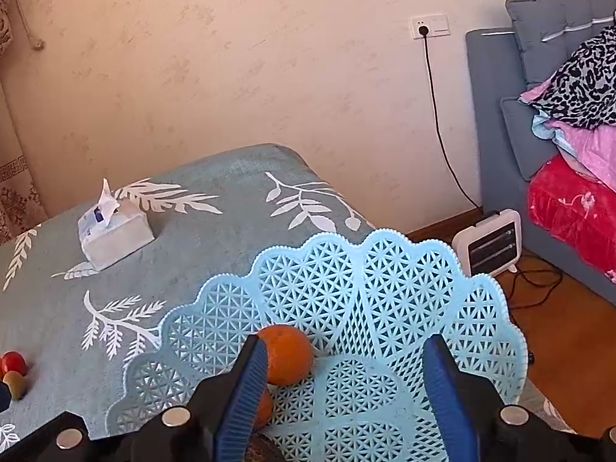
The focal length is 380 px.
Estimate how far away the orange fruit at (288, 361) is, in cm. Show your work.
Real size ~ 3.6 cm
Edge pixels: (280, 324), (294, 383)
Size in pixels = sqrt((294 - 280)**2 + (383 - 324)**2) = 61 px
Depth = focal length * real size / size in pixels = 380 * 3.6 / 61 = 22.4 cm
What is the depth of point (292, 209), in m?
0.43
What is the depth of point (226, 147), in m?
1.22
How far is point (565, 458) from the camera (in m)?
0.06
